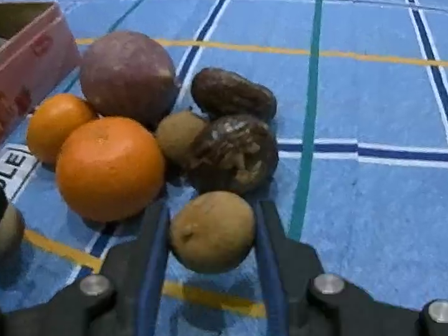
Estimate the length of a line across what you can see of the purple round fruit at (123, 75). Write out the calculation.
Real span ≈ 5.3 cm
Opposite edges: (79, 62), (178, 91)
Span in the image = sqrt((178 - 79)^2 + (91 - 62)^2) = 103 px
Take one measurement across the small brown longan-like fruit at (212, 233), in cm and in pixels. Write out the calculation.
Real span ≈ 2.5 cm
Opposite edges: (212, 191), (212, 273)
Span in the image = 273 - 191 = 82 px
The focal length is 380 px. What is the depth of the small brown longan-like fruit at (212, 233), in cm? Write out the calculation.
Depth = focal length * real span / span in the image = 380 * 2.5 / 82 = 11.6 cm
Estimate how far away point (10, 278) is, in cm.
14.0
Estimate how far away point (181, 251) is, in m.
0.108
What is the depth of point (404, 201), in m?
0.140
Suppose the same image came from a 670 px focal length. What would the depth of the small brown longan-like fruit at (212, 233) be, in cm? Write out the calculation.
Depth = focal length * real span / span in the image = 670 * 2.5 / 82 = 20.4 cm
